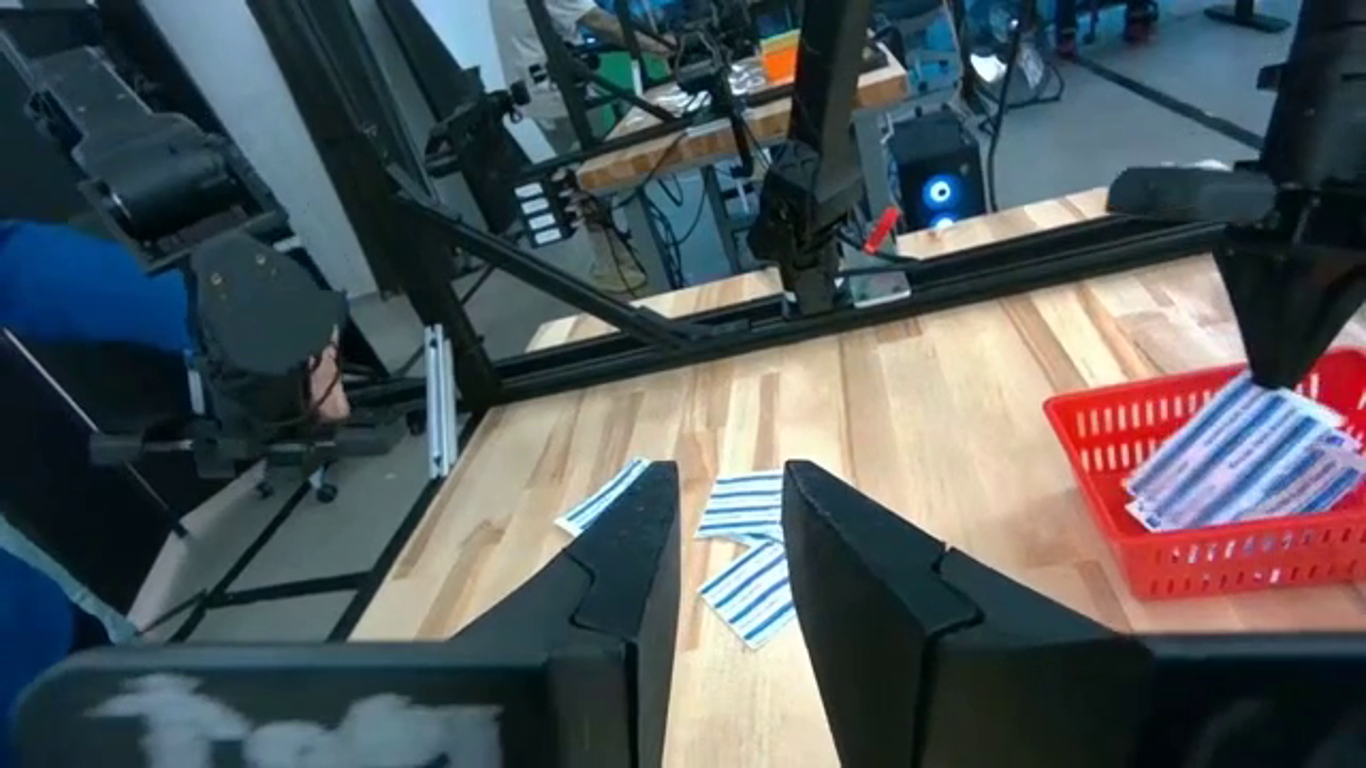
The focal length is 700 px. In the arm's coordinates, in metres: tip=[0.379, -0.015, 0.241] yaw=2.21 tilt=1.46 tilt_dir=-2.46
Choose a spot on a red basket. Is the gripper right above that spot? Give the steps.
Red basket: pixel (1303, 551)
Spot straight below the gripper: below the image
Offset right in the image ≈ 0.199 m
Offset up in the image ≈ 0.144 m
Image right, in the arm's axes = (cos(yaw), sin(yaw)) = (cos(2.21), sin(2.21)) = (-0.597, 0.803)
Image up, in the arm's axes = (-sin(yaw), cos(yaw)) = (-0.803, -0.597)
Move = offset right · image right + offset up · image up = 0.199 · (-0.597, 0.803) + 0.144 · (-0.803, -0.597) = (-0.234, 0.074) m
New position = tip + move = (0.379, -0.015) + (-0.234, 0.074) = (0.145, 0.059) m
Distance to move = √((-0.234)² + 0.074²) = 0.245 m
Lined up (within 0.02 m)? 0.245 ≥ 0.02, so no
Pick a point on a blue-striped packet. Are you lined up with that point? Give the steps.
Blue-striped packet: pixel (748, 594)
Spot straight below the gripper: below the image
Offset right in the image ≈ -0.053 m
Offset up in the image ≈ 0.226 m
Image right, in the arm's axes = (cos(yaw), sin(yaw)) = (cos(2.21), sin(2.21)) = (-0.597, 0.803)
Image up, in the arm's axes = (-sin(yaw), cos(yaw)) = (-0.803, -0.597)
Move = offset right · image right + offset up · image up = -0.053 · (-0.597, 0.803) + 0.226 · (-0.803, -0.597) = (-0.150, -0.177) m
New position = tip + move = (0.379, -0.015) + (-0.150, -0.177) = (0.229, -0.192) m
Distance to move = √((-0.150)² + (-0.177)²) = 0.232 m
Lined up (within 0.02 m)? 0.232 ≥ 0.02, so no
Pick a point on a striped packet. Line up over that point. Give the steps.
Striped packet: pixel (741, 515)
Spot straight below the gripper: below the image
Offset right in the image ≈ -0.050 m
Offset up in the image ≈ 0.299 m
Image right, in the arm's axes = (cos(yaw), sin(yaw)) = (cos(2.21), sin(2.21)) = (-0.597, 0.803)
Image up, in the arm's axes = (-sin(yaw), cos(yaw)) = (-0.803, -0.597)
Move = offset right · image right + offset up · image up = -0.050 · (-0.597, 0.803) + 0.299 · (-0.803, -0.597) = (-0.210, -0.219) m
New position = tip + move = (0.379, -0.015) + (-0.210, -0.219) = (0.169, -0.234) m
Distance to move = √((-0.210)² + (-0.219)²) = 0.303 m
Lined up before the move (within 0.02 m)? 0.303 ≥ 0.02, so no
